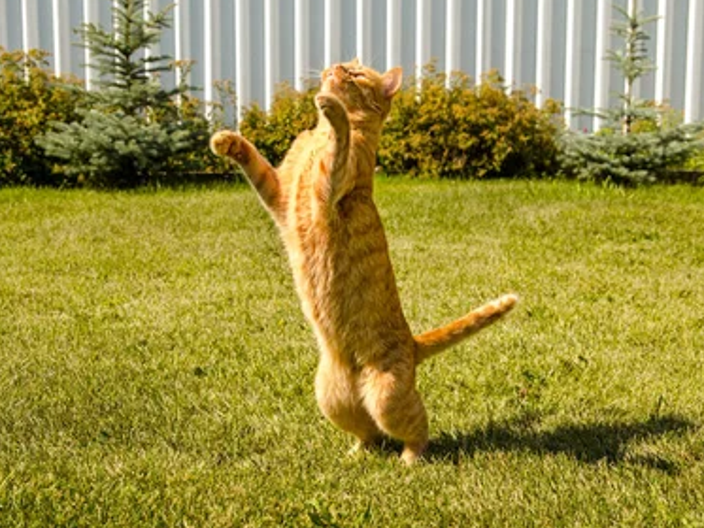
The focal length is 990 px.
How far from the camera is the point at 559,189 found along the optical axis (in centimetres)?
978

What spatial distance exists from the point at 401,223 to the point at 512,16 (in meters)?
4.53

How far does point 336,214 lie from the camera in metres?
3.14

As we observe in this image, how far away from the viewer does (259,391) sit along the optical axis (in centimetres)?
408

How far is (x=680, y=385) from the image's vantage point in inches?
164

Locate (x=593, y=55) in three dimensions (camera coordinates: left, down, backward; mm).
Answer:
(-2867, -2472, -11836)

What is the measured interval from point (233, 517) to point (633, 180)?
8209mm

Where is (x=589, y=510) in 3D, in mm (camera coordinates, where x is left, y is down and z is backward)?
(-680, 704, -2808)

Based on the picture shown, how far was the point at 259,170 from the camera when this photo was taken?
3220mm

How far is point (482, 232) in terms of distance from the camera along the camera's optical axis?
8.17 metres

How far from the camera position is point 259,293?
20.0 feet

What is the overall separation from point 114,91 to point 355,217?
25.7ft

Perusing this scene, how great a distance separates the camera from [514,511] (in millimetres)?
2792

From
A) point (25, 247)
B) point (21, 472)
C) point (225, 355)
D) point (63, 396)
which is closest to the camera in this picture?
point (21, 472)

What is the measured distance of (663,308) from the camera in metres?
5.66

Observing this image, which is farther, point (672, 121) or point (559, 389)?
point (672, 121)

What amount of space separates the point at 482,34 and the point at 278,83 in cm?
249

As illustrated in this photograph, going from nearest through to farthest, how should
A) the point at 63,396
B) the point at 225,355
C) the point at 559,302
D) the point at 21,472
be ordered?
1. the point at 21,472
2. the point at 63,396
3. the point at 225,355
4. the point at 559,302

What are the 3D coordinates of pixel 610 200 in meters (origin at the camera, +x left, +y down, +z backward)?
(-2.38, -0.58, -9.13)

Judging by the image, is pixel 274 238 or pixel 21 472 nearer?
pixel 21 472

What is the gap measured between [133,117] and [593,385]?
725cm

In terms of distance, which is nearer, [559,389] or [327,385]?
[327,385]

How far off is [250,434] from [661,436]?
1470mm
